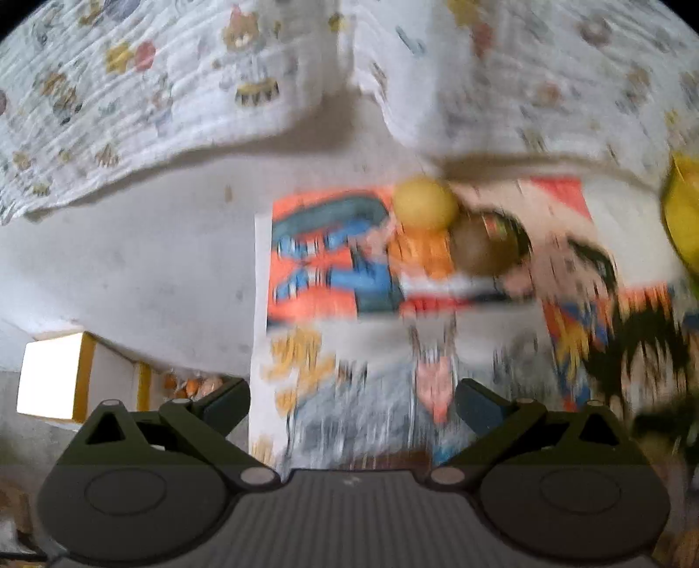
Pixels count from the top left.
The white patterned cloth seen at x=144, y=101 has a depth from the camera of 19.6 centimetres.
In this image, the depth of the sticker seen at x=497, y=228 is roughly 24.9 centimetres.
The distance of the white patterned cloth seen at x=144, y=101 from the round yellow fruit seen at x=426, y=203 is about 27.2 centimetres.
